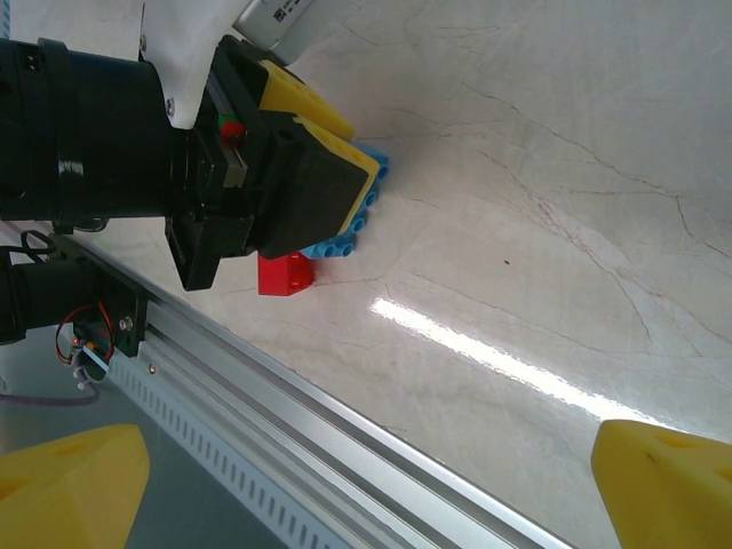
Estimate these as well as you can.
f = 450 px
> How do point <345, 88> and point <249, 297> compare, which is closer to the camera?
point <345, 88>
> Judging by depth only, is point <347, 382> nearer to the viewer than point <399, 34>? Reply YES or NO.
NO
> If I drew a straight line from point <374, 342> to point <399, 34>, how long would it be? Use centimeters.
16.8
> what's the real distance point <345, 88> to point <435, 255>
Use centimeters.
11.0
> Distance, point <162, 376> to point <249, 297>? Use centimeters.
14.8
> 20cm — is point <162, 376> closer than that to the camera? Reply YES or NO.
NO
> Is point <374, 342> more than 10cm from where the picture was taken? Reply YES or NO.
YES
